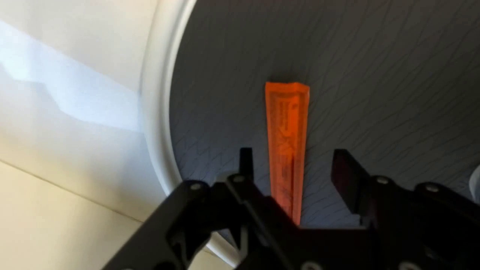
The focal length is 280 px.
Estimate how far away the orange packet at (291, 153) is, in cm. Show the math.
Physical size ≈ 2.5 cm
Opposite edges: (268, 153), (305, 153)
Apparent size = 305 − 268 = 37 px
Distance = focal length × physical size / apparent size = 280 × 2.5 / 37 = 18.9 cm
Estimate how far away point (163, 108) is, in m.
0.20
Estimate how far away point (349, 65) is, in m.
0.15
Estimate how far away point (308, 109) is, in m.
0.17
